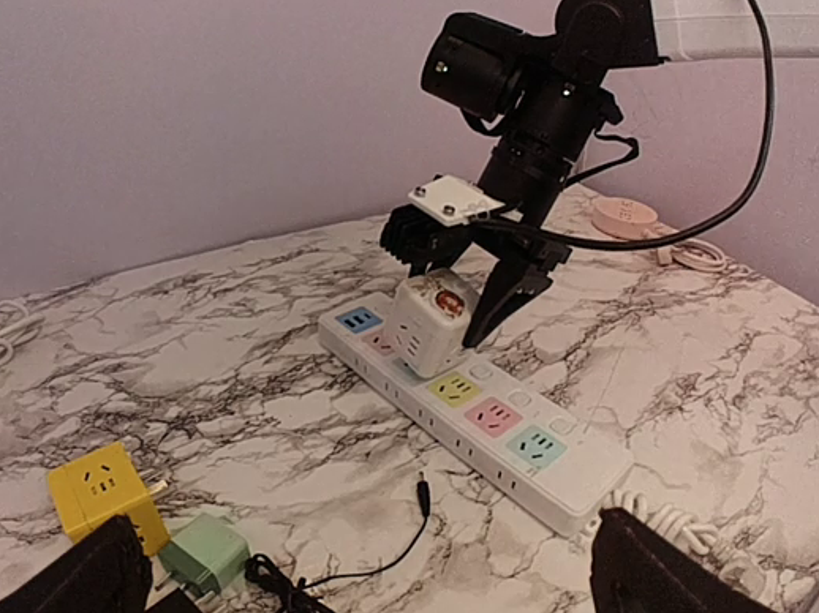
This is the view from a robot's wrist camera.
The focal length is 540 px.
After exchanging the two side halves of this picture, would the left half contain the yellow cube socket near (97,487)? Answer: no
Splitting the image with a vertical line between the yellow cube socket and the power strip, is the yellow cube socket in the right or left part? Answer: left
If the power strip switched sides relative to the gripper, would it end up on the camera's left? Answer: yes
